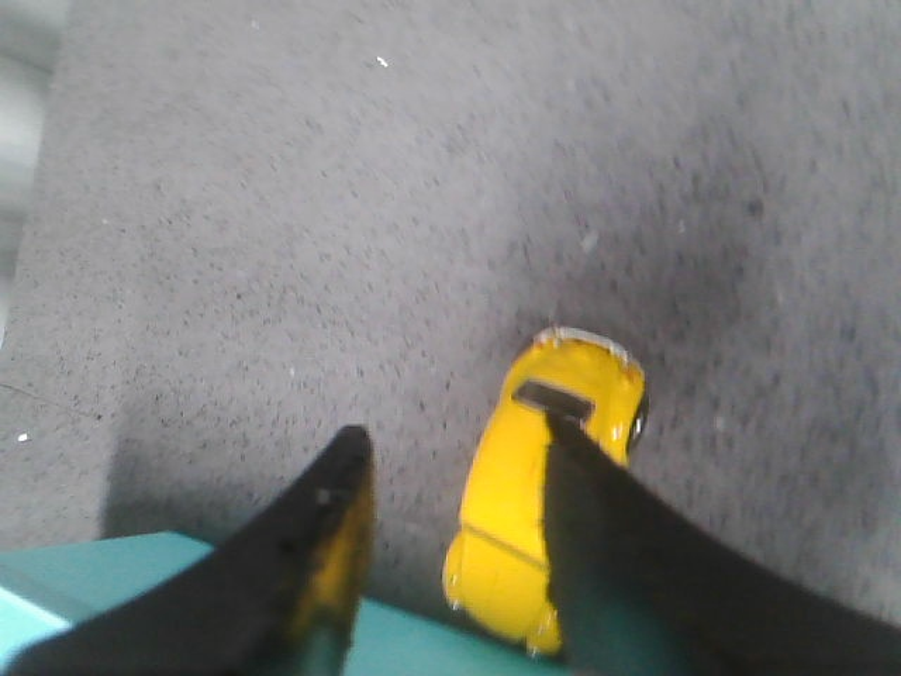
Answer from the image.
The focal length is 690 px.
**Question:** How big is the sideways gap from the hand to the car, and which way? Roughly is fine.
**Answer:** right 4 cm

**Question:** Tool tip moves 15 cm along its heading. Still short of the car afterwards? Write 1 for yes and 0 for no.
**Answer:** 0

